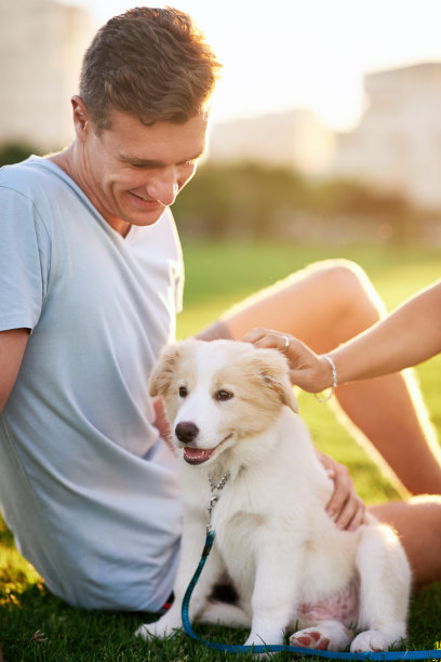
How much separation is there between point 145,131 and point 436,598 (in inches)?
78.3

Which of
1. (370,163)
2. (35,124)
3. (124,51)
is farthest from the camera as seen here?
(370,163)

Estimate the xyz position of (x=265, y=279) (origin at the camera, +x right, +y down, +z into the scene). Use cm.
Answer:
(116, -132, 1875)

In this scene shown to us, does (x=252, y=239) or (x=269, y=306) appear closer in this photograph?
(x=269, y=306)

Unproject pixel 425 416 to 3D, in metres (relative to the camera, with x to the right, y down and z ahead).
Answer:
(0.85, 0.36, 3.01)

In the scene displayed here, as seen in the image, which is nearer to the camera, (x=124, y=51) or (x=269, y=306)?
(x=124, y=51)

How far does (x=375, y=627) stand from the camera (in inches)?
91.0

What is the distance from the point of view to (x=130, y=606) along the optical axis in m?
2.58

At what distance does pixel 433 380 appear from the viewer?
7340 mm

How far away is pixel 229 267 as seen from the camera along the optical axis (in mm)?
22516

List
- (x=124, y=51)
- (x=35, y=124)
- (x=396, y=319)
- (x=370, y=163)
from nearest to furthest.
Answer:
(x=124, y=51), (x=396, y=319), (x=35, y=124), (x=370, y=163)

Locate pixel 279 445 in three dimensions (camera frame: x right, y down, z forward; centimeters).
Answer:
(20, 38, 242)

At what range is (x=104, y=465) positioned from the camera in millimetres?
2516

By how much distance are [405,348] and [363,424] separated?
1.81 ft

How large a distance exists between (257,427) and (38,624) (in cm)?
103

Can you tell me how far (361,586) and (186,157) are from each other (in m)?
1.52

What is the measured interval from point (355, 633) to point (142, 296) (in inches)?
53.4

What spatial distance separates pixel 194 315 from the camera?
11.5m

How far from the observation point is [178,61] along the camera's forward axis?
2184mm

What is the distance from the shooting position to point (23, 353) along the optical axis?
213cm

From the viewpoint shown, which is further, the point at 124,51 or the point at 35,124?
the point at 35,124

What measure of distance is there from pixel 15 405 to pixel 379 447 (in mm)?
1507

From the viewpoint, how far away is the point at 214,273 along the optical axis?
20.4 meters
